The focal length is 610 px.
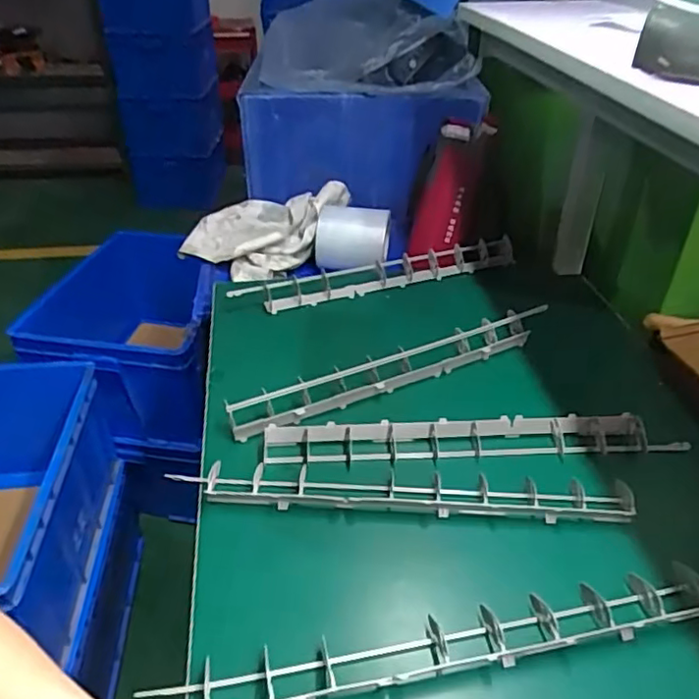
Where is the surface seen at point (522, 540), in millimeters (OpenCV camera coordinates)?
(171, 188, 602)

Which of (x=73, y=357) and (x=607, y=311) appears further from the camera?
(x=73, y=357)

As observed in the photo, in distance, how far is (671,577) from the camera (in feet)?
1.837

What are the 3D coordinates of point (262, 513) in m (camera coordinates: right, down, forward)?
(-0.089, 0.168, 0.625)

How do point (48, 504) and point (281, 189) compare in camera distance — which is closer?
point (48, 504)

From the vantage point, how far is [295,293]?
0.943 meters

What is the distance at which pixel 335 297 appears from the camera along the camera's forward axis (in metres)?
0.969

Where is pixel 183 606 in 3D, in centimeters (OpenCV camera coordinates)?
(-43.6, 67.3, 160.2)

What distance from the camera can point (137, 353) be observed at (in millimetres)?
1338

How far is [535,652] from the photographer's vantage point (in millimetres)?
496

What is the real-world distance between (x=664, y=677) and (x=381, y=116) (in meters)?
1.123

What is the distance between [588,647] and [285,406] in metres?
0.394

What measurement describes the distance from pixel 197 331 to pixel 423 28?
680 mm

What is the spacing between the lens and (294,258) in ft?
3.802

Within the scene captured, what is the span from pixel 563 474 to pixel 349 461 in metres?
0.229

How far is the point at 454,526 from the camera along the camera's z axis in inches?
23.99

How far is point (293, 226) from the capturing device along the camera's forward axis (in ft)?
4.051

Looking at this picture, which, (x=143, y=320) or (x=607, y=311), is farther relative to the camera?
(x=143, y=320)

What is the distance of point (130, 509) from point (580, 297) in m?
1.345

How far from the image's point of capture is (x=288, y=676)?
491 mm

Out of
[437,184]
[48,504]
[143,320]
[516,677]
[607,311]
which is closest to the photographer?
[516,677]

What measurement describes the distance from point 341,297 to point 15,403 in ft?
2.895

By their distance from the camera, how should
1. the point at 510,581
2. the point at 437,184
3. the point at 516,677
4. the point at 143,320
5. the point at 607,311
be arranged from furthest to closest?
the point at 143,320 → the point at 437,184 → the point at 607,311 → the point at 510,581 → the point at 516,677
